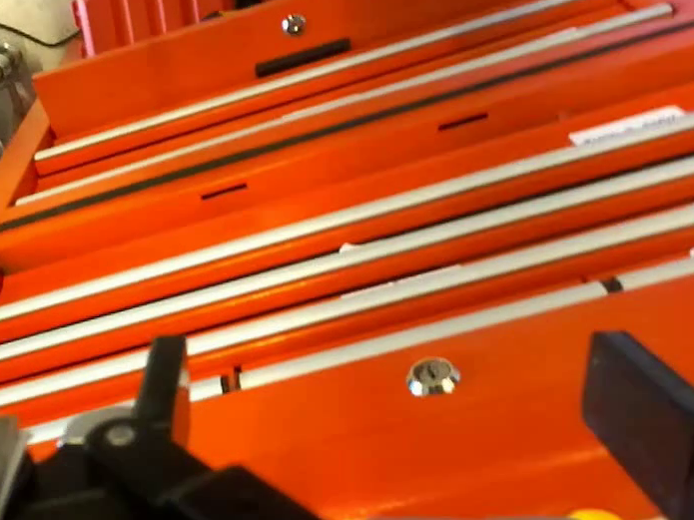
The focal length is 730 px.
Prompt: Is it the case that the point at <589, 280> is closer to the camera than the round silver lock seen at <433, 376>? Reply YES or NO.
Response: NO

